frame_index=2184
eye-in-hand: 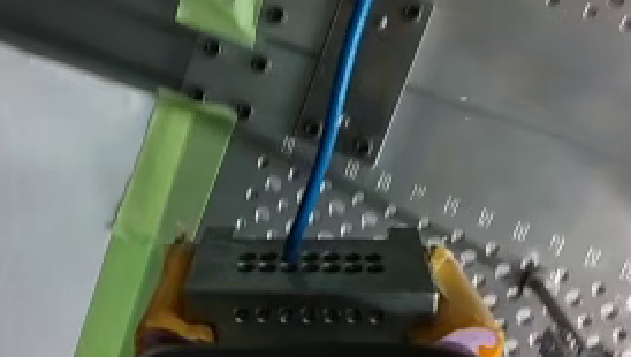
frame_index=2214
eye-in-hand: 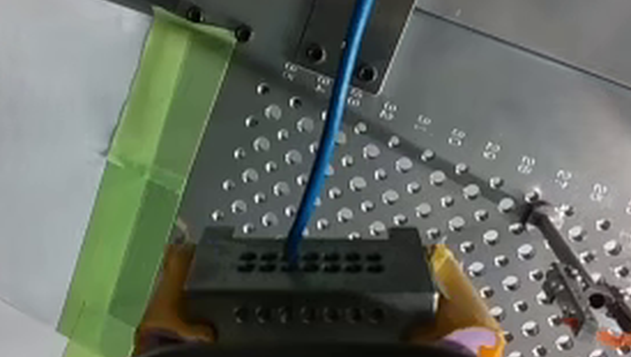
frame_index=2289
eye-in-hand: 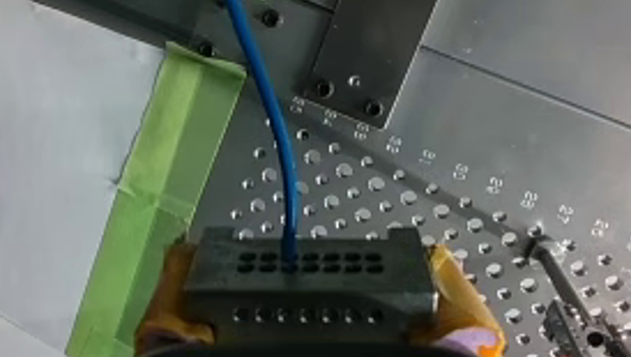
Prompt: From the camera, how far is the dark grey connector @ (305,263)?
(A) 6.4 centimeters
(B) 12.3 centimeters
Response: B

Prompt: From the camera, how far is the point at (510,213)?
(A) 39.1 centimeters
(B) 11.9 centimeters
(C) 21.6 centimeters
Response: A

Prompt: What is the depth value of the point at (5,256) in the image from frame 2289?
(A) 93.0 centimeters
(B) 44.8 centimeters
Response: B

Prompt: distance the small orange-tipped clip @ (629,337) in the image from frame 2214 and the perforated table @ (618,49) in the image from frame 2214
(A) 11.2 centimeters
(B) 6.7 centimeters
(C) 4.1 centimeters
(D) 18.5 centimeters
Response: D

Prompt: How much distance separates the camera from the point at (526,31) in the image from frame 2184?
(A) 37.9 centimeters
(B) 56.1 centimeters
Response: A

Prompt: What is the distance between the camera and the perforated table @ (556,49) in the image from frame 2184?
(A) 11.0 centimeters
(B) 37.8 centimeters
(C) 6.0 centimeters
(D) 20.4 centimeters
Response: B

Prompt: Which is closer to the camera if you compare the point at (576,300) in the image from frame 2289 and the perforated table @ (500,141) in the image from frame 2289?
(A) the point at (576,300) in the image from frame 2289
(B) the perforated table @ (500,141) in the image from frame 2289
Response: A

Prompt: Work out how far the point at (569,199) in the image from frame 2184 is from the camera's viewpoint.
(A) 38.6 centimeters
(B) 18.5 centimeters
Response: A

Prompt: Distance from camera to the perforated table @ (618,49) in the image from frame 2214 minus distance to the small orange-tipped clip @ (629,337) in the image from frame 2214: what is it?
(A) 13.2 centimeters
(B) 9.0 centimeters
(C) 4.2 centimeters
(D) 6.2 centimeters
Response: A

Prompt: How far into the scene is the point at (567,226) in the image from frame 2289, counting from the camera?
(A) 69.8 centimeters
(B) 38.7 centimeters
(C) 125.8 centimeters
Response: B

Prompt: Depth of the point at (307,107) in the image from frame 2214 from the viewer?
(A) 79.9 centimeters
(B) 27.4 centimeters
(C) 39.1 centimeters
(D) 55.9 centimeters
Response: C

